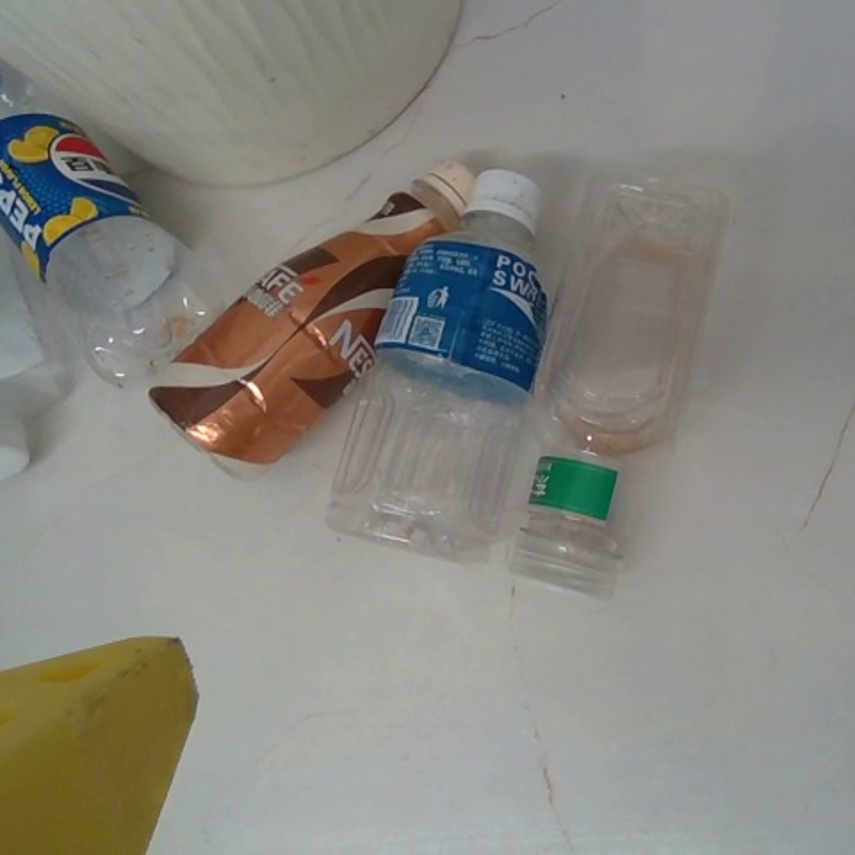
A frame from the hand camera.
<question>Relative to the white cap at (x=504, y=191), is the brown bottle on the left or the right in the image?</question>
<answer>left</answer>
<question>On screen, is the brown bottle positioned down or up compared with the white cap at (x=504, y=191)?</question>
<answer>down</answer>
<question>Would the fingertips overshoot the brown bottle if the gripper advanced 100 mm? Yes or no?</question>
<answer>No</answer>
